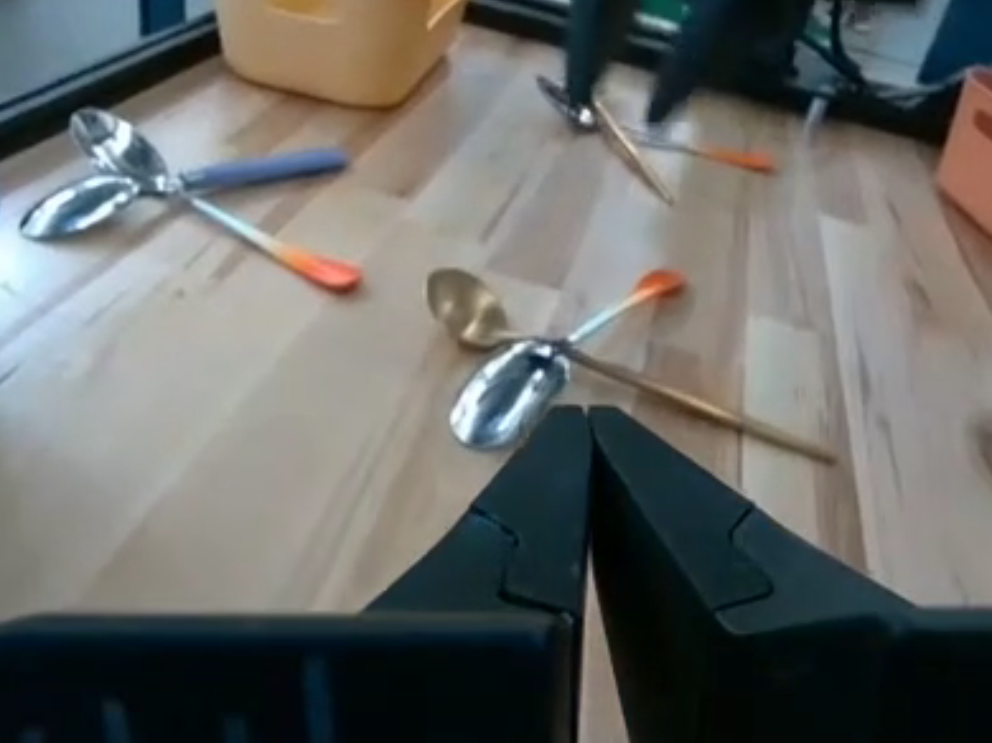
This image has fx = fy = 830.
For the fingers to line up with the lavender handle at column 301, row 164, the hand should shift 0.12 m to the left.
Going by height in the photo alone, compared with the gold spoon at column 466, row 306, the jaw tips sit lower.
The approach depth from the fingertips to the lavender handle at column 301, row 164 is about 0.33 m.
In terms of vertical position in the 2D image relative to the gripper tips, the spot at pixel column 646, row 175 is further up.
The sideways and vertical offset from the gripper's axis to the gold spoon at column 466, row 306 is 0.03 m to the left and 0.06 m down.
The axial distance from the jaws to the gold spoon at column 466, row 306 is 0.22 m.
